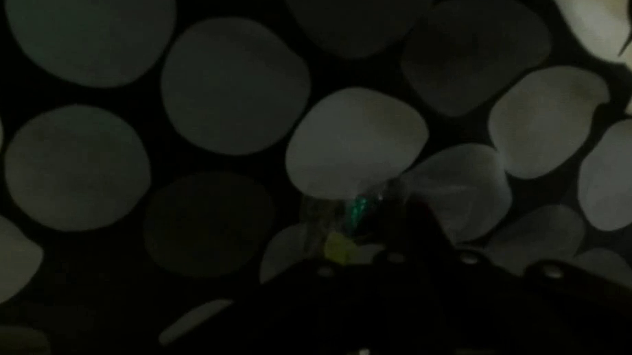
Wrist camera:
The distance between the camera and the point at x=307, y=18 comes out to 6 inches.
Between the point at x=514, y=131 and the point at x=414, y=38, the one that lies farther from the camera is the point at x=514, y=131.
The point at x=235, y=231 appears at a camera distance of 7 inches.
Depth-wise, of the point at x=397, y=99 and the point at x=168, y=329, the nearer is the point at x=397, y=99.
